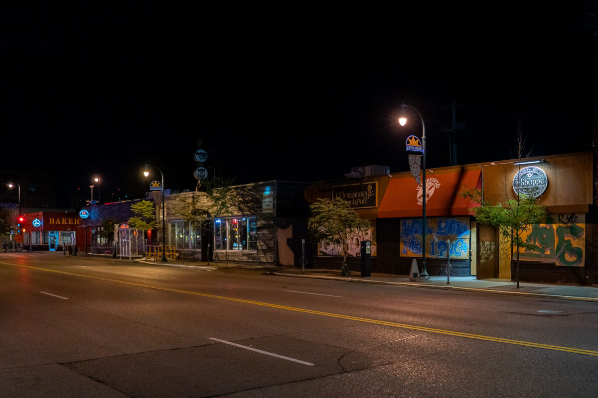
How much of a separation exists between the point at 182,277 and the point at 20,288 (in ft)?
24.5

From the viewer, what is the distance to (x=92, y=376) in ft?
23.9

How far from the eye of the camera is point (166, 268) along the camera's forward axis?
110 ft

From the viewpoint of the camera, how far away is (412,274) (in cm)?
2283

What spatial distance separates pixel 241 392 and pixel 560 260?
18057mm

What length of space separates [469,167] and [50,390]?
2087cm

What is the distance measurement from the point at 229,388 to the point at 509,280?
60.9ft

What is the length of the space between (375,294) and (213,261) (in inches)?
947

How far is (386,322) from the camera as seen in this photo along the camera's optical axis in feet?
37.7

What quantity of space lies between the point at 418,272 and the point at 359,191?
6121 mm

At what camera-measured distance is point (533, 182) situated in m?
21.6

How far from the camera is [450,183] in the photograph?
24625 mm

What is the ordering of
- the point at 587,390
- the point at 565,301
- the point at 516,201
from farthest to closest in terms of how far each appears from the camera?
the point at 516,201
the point at 565,301
the point at 587,390

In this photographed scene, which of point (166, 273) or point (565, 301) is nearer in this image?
point (565, 301)

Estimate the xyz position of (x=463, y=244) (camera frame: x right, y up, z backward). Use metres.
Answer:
(7.48, -2.05, -24.48)

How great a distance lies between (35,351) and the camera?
8.80 metres

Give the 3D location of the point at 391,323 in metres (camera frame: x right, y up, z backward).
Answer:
(1.96, -2.63, -11.35)

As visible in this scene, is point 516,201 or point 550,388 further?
point 516,201

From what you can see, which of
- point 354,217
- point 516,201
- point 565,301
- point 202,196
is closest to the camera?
point 565,301

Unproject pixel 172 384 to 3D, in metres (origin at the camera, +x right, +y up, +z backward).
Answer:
(-1.61, -2.36, -6.85)

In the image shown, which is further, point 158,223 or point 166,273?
point 158,223

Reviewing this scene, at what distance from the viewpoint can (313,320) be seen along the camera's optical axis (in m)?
11.9

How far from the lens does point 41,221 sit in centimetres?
7375
